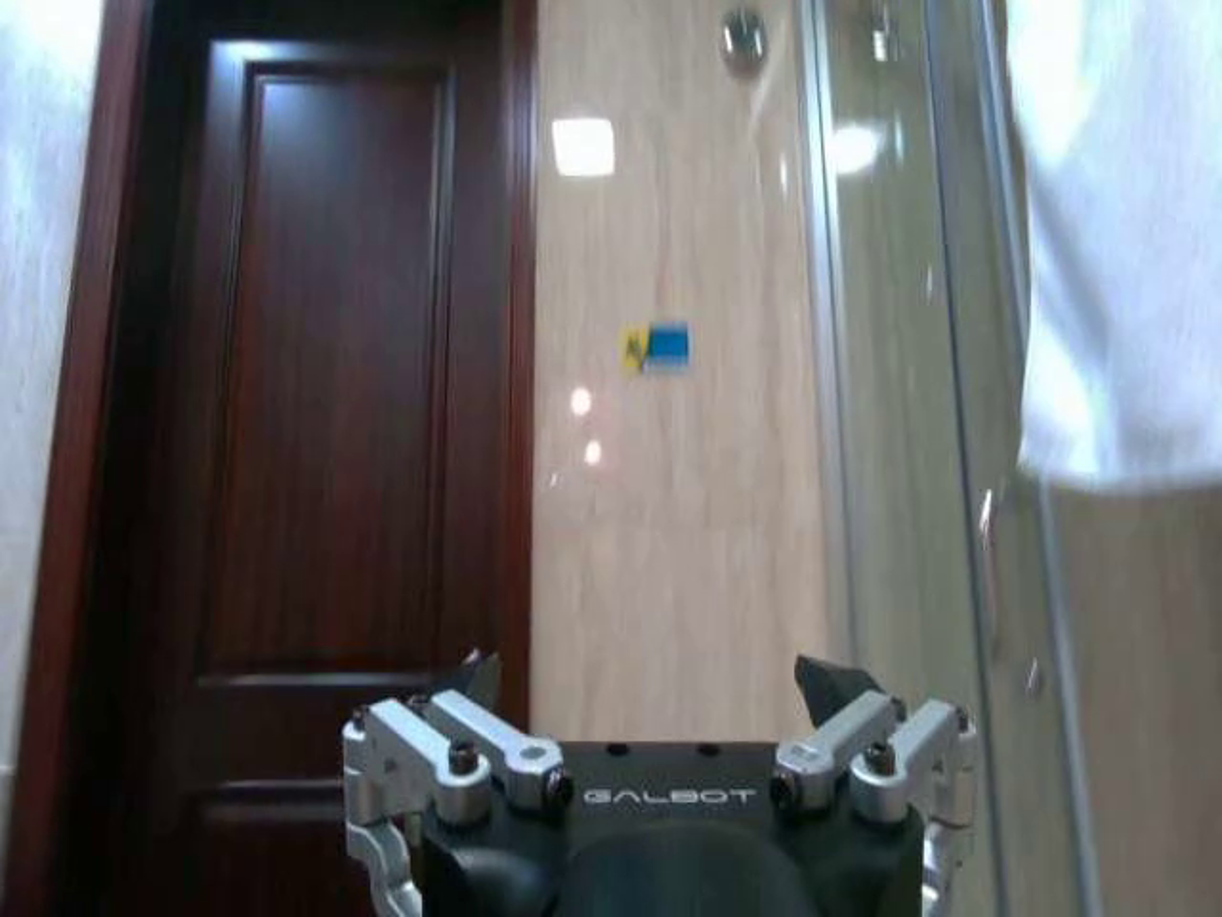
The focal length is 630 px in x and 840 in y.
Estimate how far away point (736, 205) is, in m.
1.17
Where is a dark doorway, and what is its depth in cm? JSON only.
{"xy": [308, 535], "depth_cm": 114.3}
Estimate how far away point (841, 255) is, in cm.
111.1
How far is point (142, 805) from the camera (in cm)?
105.8
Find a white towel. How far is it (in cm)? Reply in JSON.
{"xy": [1117, 77], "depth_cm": 48.3}
